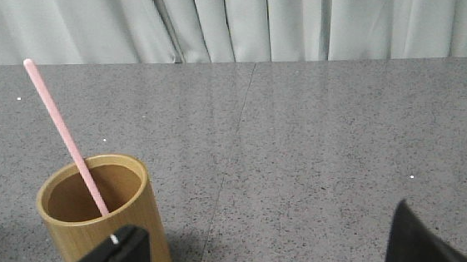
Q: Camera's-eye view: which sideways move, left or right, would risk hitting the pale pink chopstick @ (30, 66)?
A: Left
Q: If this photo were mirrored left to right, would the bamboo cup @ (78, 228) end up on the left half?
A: No
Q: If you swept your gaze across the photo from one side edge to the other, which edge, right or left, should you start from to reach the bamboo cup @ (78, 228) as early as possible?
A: Left
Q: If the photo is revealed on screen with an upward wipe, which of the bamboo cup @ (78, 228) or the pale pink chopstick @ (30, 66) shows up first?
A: The bamboo cup
